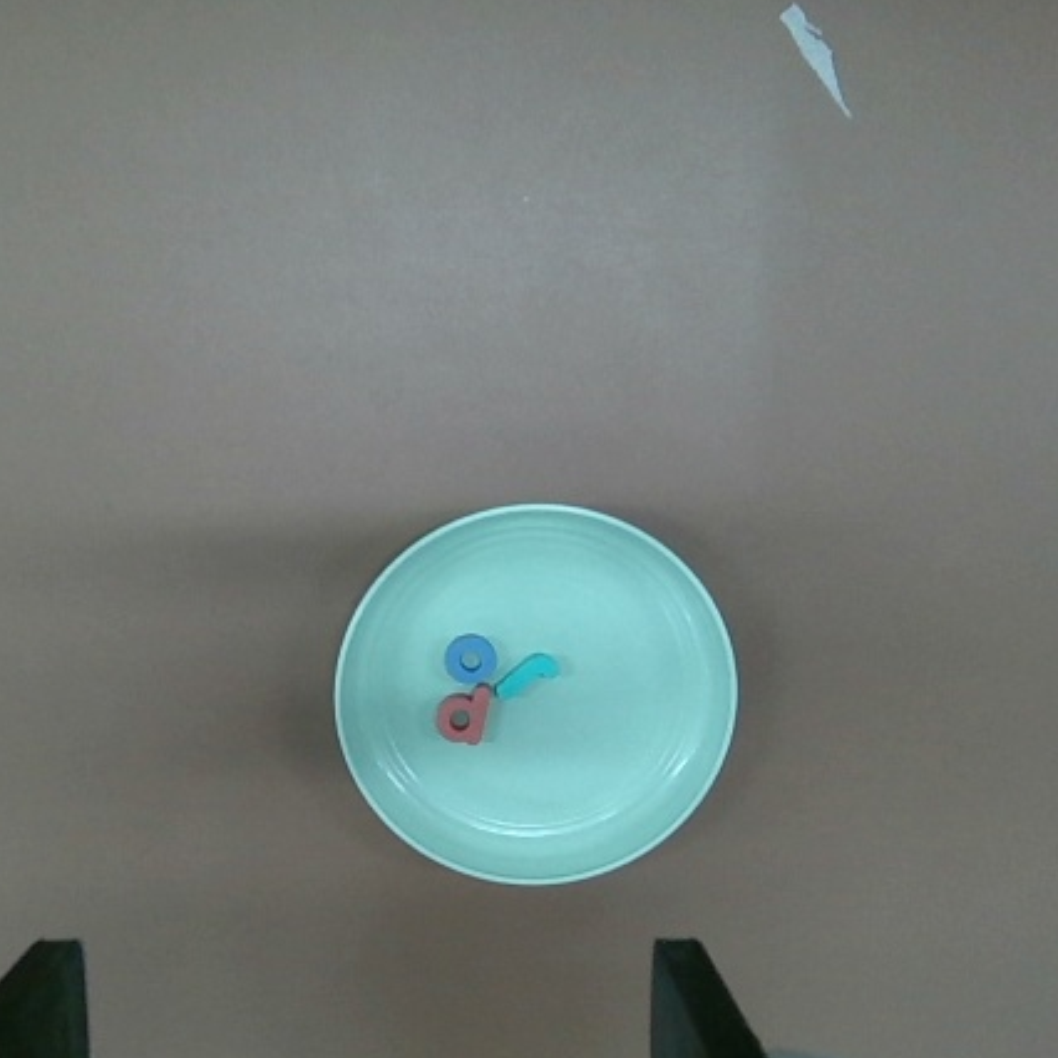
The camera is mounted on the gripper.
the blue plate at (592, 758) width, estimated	19.7 centimeters.
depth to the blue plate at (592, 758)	50.1 centimeters.
